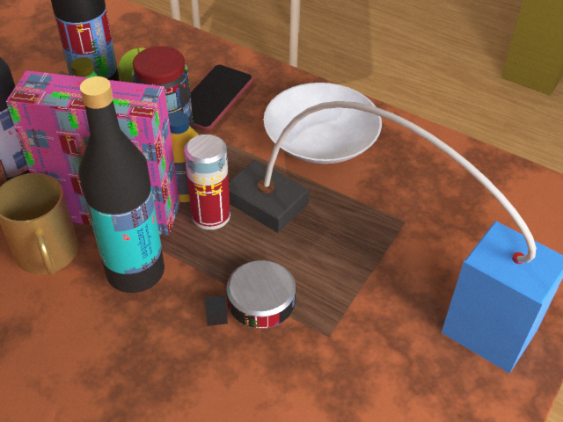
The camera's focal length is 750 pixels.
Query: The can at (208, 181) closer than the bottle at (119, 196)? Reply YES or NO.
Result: NO
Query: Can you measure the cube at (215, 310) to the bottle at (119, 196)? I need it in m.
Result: about 0.188 m
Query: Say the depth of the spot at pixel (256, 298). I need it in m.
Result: about 0.900 m
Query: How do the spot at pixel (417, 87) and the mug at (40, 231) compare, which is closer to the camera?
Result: the mug at (40, 231)
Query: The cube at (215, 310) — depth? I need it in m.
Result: about 0.900 m
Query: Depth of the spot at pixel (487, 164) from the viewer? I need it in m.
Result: about 1.111 m
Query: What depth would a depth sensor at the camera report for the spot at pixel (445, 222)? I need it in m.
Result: about 1.033 m
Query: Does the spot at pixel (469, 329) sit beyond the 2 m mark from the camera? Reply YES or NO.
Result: NO
